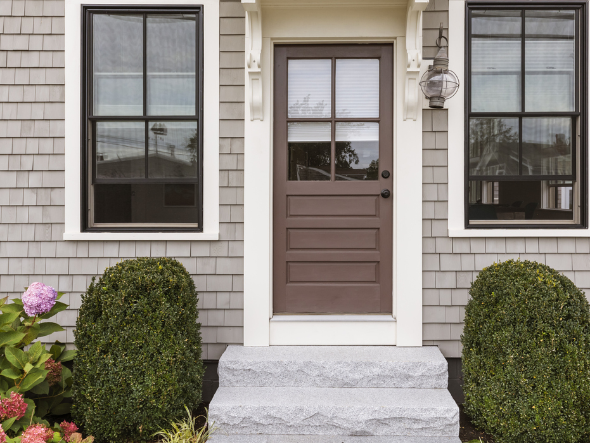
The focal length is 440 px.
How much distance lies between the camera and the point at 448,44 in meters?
2.91

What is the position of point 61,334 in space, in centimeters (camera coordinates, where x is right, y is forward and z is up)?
(-160, 316, -77)

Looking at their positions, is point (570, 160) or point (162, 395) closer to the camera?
point (162, 395)

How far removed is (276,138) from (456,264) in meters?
1.50

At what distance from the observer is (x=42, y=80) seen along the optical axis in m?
3.06

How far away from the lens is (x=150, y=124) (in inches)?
123

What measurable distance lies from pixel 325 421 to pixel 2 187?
2.62 m

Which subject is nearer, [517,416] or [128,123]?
[517,416]

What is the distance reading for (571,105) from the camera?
295cm

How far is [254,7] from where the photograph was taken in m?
2.67

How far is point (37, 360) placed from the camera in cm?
244

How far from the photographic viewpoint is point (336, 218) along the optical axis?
121 inches

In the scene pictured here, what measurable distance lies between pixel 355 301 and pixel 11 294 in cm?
235

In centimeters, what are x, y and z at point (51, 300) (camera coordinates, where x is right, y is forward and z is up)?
(-137, 258, -44)

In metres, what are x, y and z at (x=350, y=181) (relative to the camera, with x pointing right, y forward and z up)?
(0.39, 3.07, 0.28)

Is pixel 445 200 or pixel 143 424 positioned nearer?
pixel 143 424

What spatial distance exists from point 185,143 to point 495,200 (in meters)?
2.19

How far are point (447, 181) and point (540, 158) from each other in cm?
69

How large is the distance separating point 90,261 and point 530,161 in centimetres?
310

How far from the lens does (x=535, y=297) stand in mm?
2422

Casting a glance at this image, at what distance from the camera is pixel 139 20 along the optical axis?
3.06m
